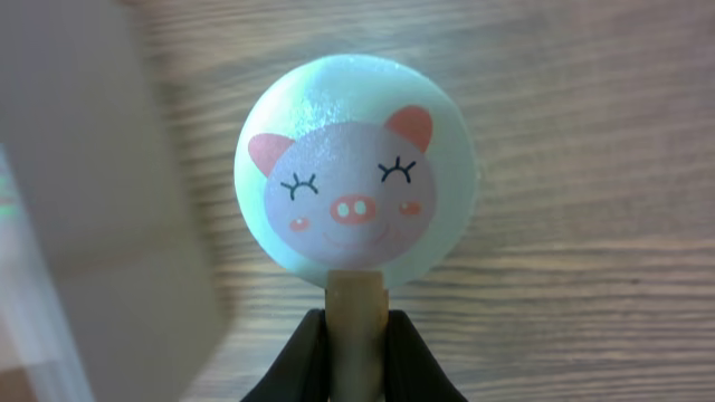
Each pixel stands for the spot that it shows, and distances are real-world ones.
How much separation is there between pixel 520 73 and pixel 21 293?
1.026ft

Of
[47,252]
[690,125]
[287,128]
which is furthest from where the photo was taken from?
[47,252]

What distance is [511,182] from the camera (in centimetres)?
19.5

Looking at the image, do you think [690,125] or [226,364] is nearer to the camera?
[690,125]

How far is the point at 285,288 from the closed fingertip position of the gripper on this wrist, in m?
0.126

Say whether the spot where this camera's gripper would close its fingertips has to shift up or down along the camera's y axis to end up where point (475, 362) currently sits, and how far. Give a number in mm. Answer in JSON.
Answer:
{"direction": "down", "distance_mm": 62}

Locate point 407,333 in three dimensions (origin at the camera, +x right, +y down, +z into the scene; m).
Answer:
(0.011, 0.029, 0.077)

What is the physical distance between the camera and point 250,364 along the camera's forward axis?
22.3 cm

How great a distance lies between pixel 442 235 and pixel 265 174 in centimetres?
4.1

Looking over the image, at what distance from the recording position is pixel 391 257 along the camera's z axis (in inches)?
3.24

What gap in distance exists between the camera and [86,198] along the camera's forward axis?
0.205 m

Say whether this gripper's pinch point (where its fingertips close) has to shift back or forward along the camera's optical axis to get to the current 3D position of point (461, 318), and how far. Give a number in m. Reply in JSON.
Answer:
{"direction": "forward", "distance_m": 0.116}

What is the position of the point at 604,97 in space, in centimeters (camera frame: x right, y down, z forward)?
(12.9, -5.3, 18.5)

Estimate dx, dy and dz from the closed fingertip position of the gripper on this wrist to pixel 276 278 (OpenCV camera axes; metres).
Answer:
(-0.045, 0.012, 0.118)

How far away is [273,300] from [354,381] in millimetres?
145

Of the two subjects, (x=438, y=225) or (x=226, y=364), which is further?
(x=226, y=364)

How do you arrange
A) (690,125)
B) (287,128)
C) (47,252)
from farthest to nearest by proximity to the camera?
(47,252) → (690,125) → (287,128)

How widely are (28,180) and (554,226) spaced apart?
29.1cm

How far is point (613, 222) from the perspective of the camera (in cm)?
19.6

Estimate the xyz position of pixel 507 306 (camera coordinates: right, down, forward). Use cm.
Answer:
(8.8, 6.2, 20.8)

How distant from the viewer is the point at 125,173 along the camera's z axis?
0.204m

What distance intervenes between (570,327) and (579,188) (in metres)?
0.082

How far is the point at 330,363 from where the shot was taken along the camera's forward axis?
0.082m

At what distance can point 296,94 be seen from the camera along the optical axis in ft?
0.245

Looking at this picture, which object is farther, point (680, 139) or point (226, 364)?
point (226, 364)

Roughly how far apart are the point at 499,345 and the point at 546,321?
0.030 meters

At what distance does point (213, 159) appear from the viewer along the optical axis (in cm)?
20.2
